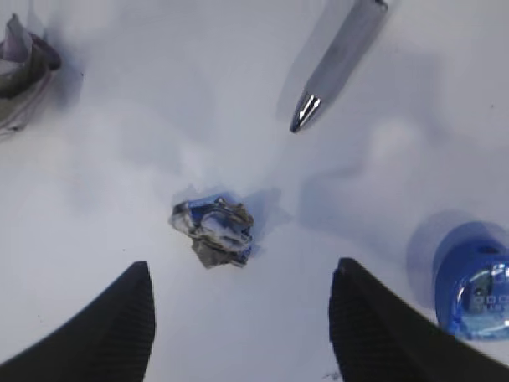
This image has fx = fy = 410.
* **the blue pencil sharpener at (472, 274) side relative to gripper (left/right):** Right.
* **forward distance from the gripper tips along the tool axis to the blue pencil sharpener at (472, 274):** 3.1 cm.
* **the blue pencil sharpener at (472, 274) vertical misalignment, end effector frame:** 2.6 cm down.
